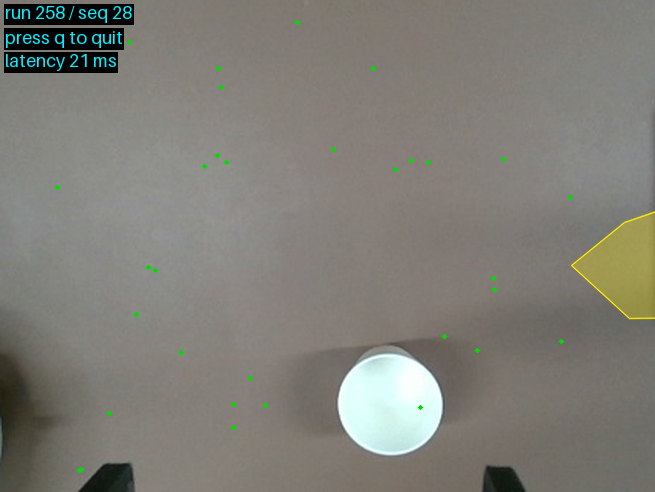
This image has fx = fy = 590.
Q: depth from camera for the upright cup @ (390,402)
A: Somewhere near 443 millimetres.
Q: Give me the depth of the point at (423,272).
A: Approximately 509 millimetres.
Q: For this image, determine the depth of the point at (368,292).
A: That's 512 millimetres.
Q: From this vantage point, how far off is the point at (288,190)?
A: Depth: 513 millimetres.
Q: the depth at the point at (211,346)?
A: Approximately 523 millimetres.
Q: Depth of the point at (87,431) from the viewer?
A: The camera is 533 millimetres from the point at (87,431).
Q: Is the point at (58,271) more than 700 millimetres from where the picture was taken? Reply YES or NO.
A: NO.
